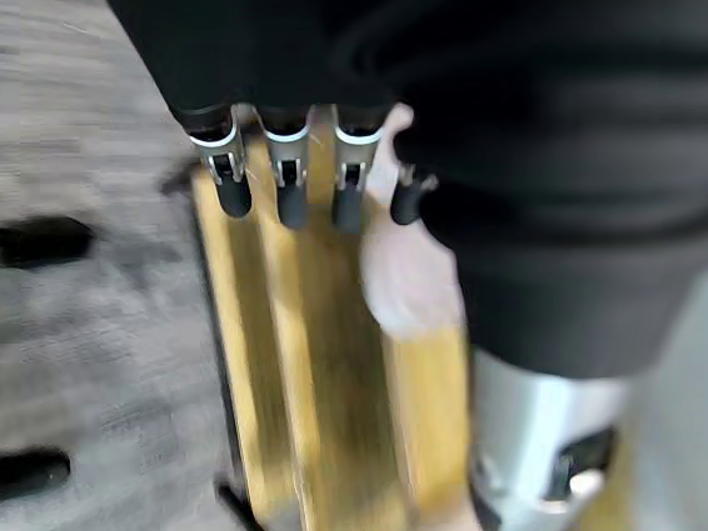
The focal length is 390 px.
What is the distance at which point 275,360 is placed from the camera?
2.050 ft

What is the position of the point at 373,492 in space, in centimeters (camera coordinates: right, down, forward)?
(2.6, 31.1, 51.9)

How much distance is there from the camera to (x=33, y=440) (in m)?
0.515

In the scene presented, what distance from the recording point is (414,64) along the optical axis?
6.5 cm

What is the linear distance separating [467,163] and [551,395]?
63mm

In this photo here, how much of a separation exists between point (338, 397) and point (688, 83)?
0.475m

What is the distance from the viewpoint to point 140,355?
0.601 m

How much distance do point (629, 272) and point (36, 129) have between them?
2.243ft

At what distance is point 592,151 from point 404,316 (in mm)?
230

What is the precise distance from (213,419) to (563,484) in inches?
26.15

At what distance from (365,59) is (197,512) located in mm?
787

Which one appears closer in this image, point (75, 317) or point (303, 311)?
point (303, 311)

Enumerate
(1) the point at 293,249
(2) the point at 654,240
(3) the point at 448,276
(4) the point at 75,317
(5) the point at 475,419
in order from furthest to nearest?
1. (4) the point at 75,317
2. (1) the point at 293,249
3. (3) the point at 448,276
4. (5) the point at 475,419
5. (2) the point at 654,240

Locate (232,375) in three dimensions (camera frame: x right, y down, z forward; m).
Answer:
(-0.193, 0.175, 0.606)

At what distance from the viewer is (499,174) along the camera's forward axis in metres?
0.068

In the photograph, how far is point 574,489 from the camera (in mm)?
112

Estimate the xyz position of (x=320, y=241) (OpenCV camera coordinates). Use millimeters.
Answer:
(-40, -28, 465)

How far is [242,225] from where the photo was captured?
0.593 metres

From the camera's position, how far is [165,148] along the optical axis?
0.627 m

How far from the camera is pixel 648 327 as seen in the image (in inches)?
3.21

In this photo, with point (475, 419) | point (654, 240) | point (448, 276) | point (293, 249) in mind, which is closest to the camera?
point (654, 240)

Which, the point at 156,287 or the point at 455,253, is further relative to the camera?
the point at 156,287

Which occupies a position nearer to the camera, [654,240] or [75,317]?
[654,240]
